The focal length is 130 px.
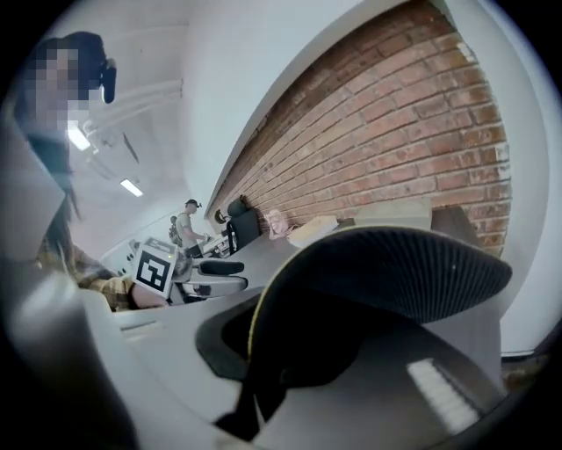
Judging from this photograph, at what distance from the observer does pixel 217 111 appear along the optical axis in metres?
0.708

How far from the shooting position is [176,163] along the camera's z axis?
2.990 m

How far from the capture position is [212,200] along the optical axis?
2.300 m

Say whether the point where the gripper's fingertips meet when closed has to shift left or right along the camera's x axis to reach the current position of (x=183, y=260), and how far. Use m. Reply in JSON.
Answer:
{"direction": "left", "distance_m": 0.178}

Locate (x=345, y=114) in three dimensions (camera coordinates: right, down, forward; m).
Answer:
(0.233, -0.405, 0.394)

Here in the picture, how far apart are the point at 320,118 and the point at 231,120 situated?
0.540m

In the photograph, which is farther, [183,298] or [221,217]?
[221,217]

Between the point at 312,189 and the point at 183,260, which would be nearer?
the point at 183,260

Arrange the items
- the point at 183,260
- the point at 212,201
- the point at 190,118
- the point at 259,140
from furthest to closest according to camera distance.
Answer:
the point at 212,201 → the point at 190,118 → the point at 259,140 → the point at 183,260

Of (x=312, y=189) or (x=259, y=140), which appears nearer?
(x=312, y=189)

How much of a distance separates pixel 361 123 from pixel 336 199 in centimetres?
34.7

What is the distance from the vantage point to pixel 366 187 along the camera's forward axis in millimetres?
484

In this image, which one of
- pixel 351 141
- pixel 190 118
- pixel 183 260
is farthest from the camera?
pixel 190 118

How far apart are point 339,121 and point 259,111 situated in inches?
15.07

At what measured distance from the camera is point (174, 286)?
0.159 meters

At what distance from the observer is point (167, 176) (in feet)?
10.576

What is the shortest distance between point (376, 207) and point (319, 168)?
31.6cm

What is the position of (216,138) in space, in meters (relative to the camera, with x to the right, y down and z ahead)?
(-0.545, -0.673, 0.899)

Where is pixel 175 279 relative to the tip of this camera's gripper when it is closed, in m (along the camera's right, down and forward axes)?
(-0.161, 0.037, 0.054)

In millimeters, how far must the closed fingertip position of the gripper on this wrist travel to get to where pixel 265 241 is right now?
818

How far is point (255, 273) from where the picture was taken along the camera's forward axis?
542 mm

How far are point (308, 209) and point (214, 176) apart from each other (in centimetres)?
113.1

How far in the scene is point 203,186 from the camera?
78.29 inches

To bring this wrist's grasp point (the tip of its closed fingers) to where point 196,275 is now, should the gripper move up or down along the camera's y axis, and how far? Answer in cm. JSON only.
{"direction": "down", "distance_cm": 4.0}

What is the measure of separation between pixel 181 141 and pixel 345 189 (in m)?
2.966

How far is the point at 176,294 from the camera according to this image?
0.160 m

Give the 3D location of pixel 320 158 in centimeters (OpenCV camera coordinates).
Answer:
(16.8, -29.3, 57.1)
